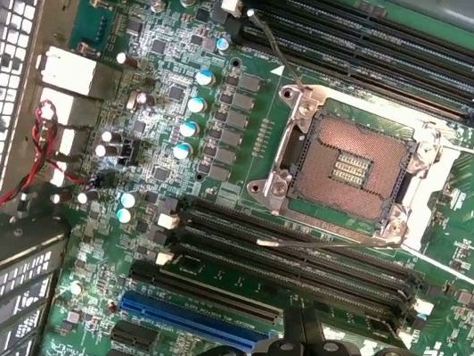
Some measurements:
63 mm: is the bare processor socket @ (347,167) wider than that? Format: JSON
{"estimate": true}
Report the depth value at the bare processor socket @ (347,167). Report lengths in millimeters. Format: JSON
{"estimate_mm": 199}
